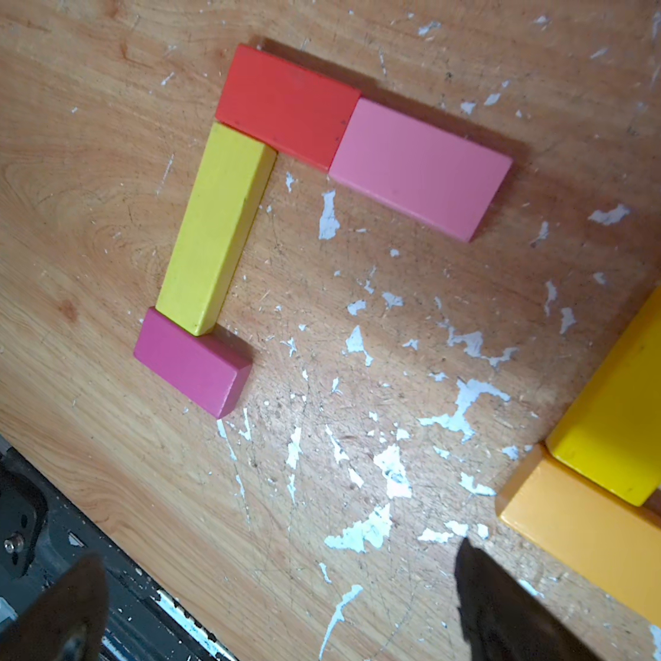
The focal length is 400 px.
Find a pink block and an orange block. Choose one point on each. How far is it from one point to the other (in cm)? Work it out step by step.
Pink block: pixel (430, 173), depth ≈ 14.6 cm
Orange block: pixel (658, 569), depth ≈ 13.3 cm
Difference across the image ≈ 14.8 cm
Depth difference = 14.6 − 13.3 = 1.3 cm
Straight-line distance = √(difference across the image² + depth difference²) = √(14.8² + 1.3²) = 14.9 cm
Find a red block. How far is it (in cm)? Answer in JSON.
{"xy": [280, 101], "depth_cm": 16.5}
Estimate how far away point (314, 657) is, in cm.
21.1
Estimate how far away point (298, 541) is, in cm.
20.6
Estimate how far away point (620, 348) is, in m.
0.135
